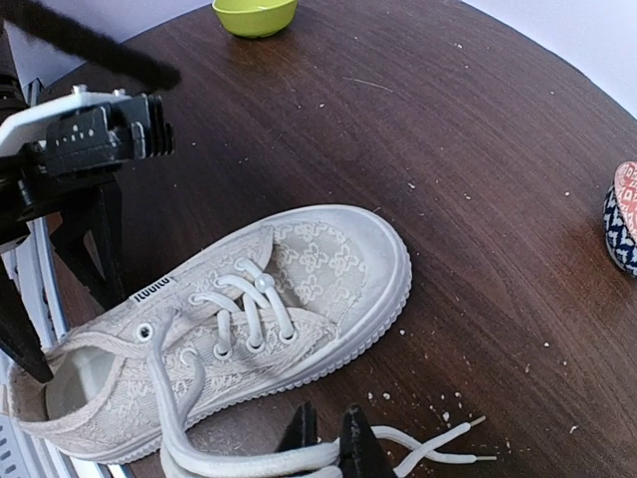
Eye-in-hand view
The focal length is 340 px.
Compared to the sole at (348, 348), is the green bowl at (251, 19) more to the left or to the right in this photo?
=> Left.
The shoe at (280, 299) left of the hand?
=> Yes.
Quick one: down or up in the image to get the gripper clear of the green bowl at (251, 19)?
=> Down.
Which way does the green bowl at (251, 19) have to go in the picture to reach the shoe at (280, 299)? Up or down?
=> Down.
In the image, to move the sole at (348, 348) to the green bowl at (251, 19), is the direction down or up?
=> Up.
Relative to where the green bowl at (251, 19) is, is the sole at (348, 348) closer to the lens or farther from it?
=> Closer.
